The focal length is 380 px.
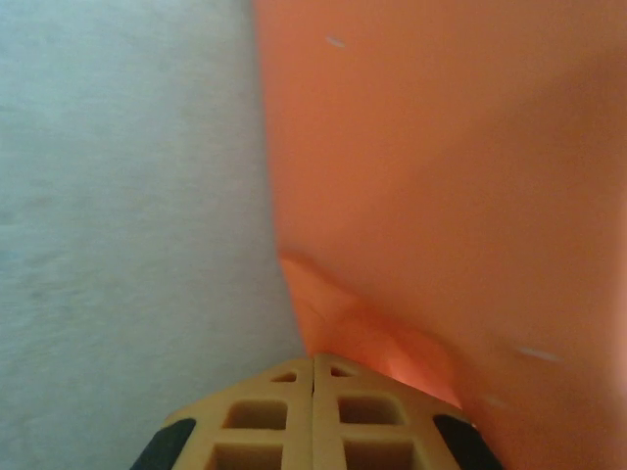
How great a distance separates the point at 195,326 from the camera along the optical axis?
0.272ft

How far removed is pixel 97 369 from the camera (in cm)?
7.4

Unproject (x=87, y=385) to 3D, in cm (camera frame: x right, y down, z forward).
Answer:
(-4.3, 3.0, 7.4)

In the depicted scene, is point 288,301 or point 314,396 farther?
point 288,301

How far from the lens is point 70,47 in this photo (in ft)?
0.215

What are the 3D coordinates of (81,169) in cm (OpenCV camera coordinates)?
(-4.1, -1.1, 6.9)

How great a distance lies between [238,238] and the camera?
0.279 ft

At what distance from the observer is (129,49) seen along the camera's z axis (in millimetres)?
70

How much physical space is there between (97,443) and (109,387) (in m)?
0.012

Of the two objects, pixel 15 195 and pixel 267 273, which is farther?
pixel 267 273

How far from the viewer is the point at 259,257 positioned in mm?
88

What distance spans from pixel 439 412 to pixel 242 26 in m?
0.083

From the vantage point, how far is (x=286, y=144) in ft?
0.277

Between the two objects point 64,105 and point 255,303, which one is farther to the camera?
point 255,303

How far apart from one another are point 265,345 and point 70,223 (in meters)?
0.049

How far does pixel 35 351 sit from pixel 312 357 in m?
0.055

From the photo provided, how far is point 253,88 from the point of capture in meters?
0.082
